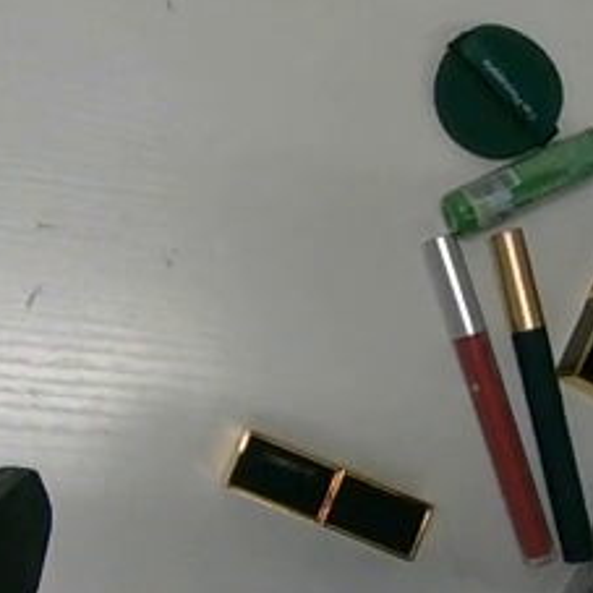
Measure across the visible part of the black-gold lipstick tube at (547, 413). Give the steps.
Physical size ≈ 13.0 cm
Edge pixels: (506, 230), (581, 559)
Apparent size = √((581 - 506)² + (559 - 230)²) = 337 px
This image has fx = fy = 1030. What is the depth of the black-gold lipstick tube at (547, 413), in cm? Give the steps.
Distance from the camera = focal length · physical size / apparent size = 1030 · 13.0 / 337 = 39.7 cm
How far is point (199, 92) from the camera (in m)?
0.38
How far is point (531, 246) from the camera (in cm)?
40.7
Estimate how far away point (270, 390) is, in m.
0.38
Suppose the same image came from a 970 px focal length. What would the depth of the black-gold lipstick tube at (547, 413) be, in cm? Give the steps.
Distance from the camera = focal length · physical size / apparent size = 970 · 13.0 / 337 = 37.4 cm
